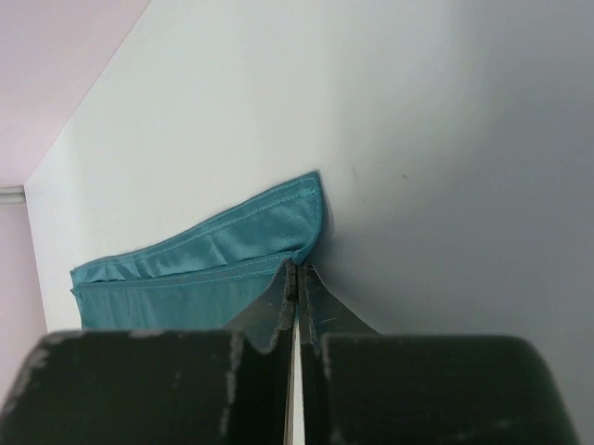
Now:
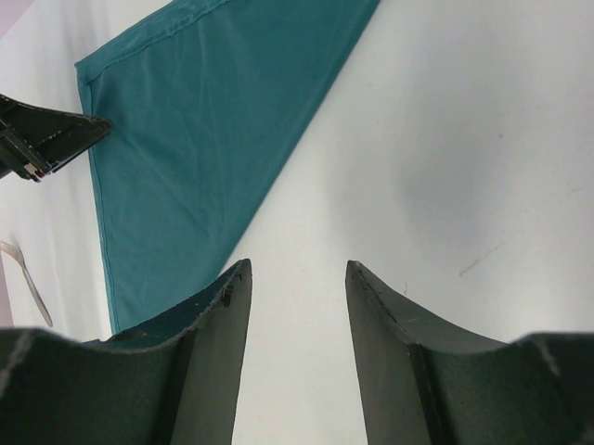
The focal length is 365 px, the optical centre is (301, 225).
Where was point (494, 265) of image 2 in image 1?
out of view
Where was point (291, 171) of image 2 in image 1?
out of view
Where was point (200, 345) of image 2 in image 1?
on the gripper
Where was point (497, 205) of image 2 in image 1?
out of view
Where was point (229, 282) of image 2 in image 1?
on the gripper
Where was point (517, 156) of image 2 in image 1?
out of view
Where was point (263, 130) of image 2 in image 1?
out of view
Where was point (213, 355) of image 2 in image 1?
on the gripper
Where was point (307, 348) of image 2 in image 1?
out of view
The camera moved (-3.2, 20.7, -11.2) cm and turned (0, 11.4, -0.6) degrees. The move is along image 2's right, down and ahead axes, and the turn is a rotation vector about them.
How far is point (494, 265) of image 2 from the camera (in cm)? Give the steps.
In image 1: out of view, so can't triangulate
Depth: about 21.6 cm
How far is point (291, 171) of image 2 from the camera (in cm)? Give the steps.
In image 1: out of view, so can't triangulate
Depth: about 29.0 cm
